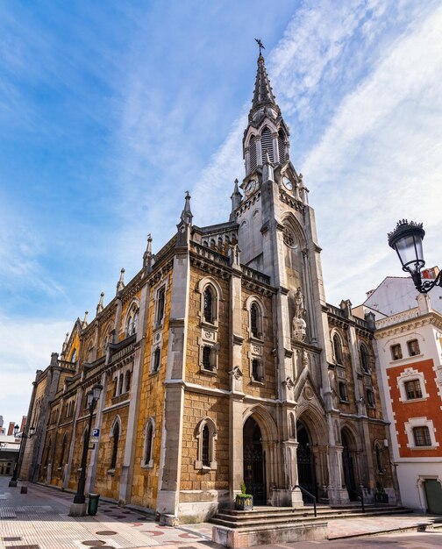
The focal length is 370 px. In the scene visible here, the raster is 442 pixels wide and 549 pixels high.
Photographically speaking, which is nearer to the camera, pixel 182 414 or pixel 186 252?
pixel 182 414

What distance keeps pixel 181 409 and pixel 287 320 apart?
944 centimetres

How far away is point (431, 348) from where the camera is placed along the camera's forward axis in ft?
86.0

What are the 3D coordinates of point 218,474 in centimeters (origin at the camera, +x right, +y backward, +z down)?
(-10, -1730, 926)

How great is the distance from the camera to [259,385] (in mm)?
20828

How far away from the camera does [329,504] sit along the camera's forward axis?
20453 millimetres

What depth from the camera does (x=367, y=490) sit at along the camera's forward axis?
928 inches

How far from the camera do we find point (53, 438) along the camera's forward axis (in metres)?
35.6

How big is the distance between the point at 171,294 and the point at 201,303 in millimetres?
1662

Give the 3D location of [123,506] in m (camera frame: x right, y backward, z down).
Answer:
(-4.76, -18.22, 11.29)

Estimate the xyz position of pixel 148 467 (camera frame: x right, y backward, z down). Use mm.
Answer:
(-3346, -17312, 8902)

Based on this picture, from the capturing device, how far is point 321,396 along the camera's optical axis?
936 inches

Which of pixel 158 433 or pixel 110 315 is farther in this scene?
pixel 110 315

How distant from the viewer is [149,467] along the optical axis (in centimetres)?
1725

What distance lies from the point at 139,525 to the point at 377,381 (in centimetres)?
2156

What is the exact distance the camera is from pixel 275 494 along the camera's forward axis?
62.3 feet

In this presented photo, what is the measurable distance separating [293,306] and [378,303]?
56.3 feet

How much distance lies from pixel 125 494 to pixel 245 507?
20.3 feet

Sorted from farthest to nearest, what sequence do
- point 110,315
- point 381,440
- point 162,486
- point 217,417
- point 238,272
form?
point 110,315
point 381,440
point 238,272
point 217,417
point 162,486

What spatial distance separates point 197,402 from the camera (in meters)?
17.8

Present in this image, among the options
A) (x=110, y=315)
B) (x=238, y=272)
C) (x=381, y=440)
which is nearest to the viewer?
(x=238, y=272)

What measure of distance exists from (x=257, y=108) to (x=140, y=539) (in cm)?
3420

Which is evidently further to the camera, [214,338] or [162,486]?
[214,338]
